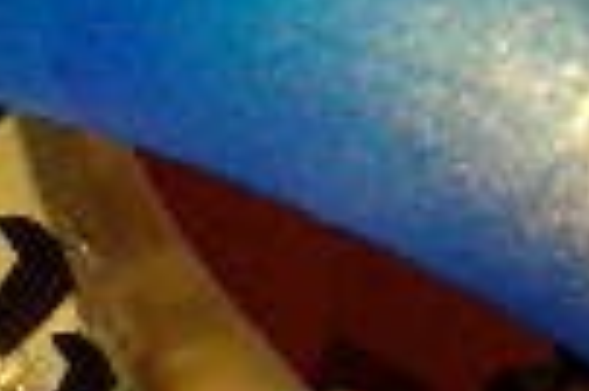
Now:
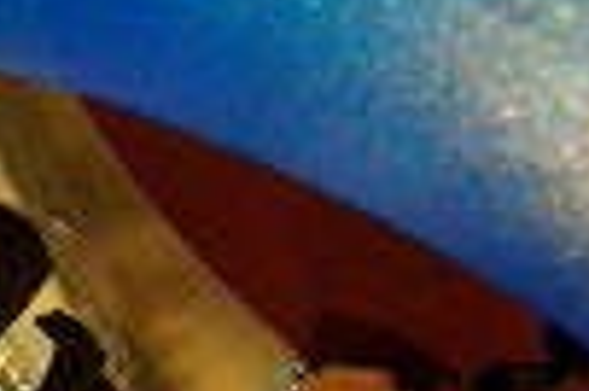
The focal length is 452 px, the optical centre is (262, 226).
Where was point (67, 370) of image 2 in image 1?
out of view
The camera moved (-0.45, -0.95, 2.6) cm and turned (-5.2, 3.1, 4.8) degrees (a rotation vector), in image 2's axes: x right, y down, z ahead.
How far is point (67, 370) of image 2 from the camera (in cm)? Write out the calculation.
In image 1: out of view, so can't triangulate
Depth ≈ 364.4 cm
